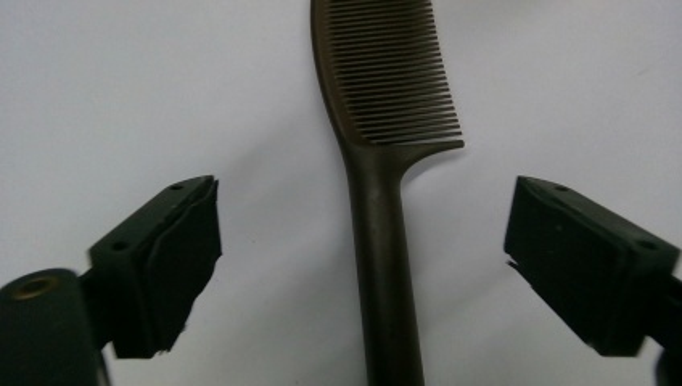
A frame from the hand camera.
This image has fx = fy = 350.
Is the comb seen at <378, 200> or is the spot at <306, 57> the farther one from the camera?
spot at <306, 57>
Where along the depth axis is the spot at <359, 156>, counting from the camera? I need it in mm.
129
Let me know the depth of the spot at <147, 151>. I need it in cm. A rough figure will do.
15
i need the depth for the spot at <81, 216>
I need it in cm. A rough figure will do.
15
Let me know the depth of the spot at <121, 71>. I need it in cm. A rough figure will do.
16
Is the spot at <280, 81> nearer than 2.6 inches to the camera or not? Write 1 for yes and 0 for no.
0
